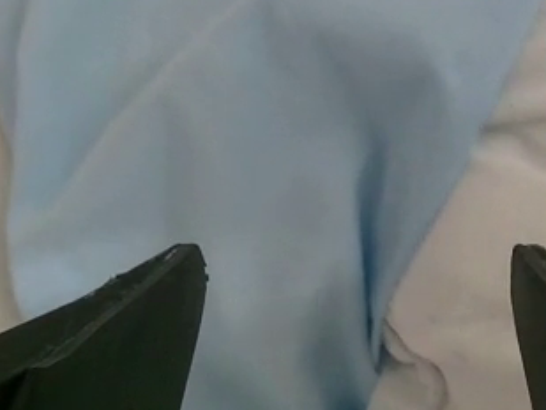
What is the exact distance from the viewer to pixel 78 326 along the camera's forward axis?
10.4cm

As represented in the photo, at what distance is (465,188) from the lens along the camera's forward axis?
179 millimetres

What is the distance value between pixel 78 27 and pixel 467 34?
5.37 inches

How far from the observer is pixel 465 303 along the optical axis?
0.178 metres

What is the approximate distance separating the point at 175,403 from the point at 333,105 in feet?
0.305

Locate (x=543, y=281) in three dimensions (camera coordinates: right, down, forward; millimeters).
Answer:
(47, 13, 115)

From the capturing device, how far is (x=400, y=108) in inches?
7.20

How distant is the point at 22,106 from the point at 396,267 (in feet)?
0.440

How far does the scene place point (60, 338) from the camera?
9.9cm

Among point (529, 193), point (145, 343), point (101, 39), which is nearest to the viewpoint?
point (145, 343)

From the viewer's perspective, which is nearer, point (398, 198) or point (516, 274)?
point (516, 274)

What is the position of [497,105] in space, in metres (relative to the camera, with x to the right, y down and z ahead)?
(0.059, -0.026, 0.174)

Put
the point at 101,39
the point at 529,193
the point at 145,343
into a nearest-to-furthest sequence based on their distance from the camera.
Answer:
the point at 145,343, the point at 529,193, the point at 101,39

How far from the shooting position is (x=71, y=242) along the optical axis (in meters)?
0.218

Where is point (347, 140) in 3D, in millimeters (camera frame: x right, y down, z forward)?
(21, -18, 194)

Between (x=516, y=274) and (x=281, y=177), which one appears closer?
(x=516, y=274)

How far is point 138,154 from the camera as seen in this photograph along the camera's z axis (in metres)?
0.211

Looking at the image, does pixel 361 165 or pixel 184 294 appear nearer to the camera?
pixel 184 294

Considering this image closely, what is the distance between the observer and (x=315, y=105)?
0.194 m

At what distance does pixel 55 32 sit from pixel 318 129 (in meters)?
0.105

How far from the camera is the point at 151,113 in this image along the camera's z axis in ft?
0.683

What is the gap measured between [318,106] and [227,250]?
50 millimetres

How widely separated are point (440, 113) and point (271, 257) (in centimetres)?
6.5
